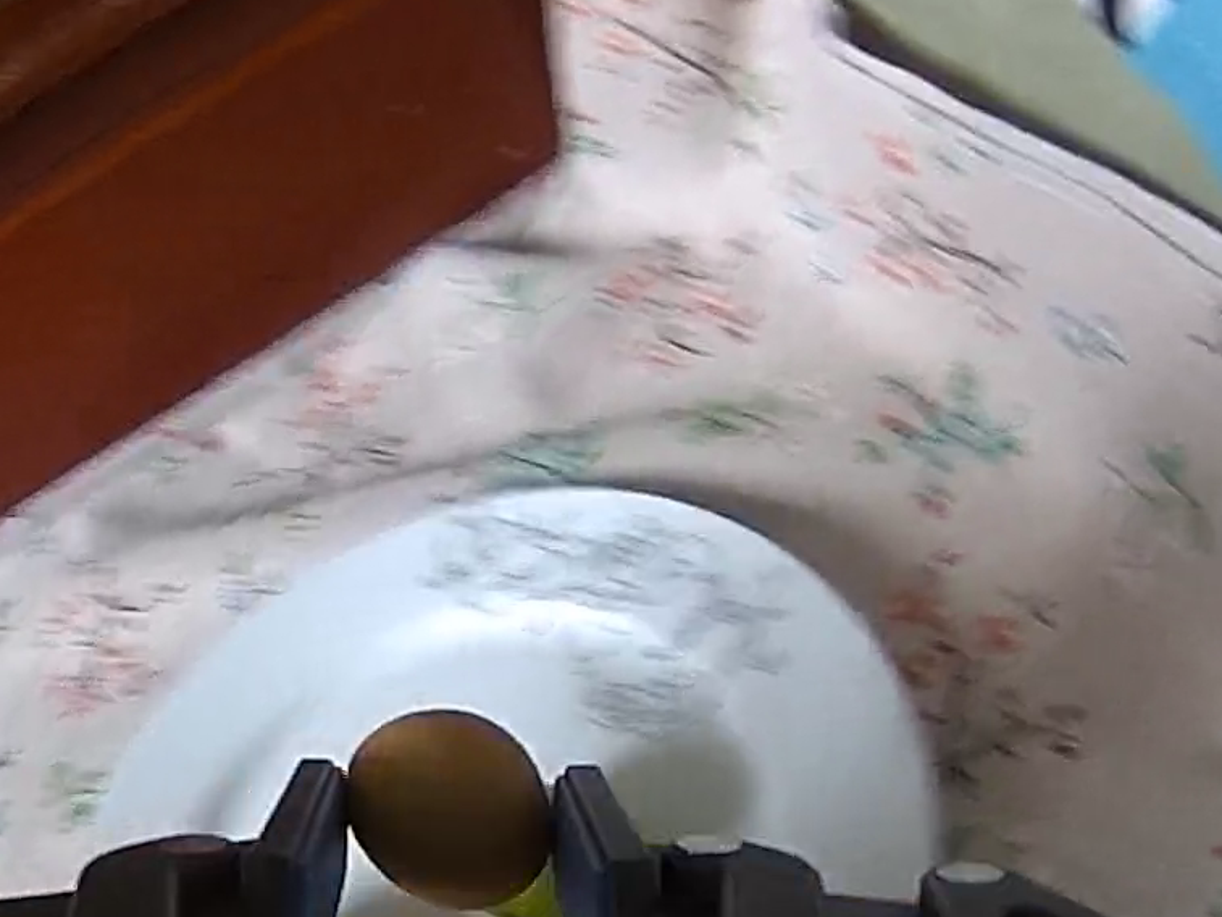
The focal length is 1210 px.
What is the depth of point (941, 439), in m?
0.267
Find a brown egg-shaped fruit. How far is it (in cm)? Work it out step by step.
Pixel: (444, 790)
Edges: (448, 711), (448, 908)
Span in the image = 908 − 711 = 197 px
Actual span ≈ 2.4 cm
Distance = focal length × actual span / span in the image = 1210 × 2.4 / 197 = 14.7 cm
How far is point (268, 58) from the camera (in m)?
0.336
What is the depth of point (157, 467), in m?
0.401
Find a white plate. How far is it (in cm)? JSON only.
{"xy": [633, 636], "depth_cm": 27.0}
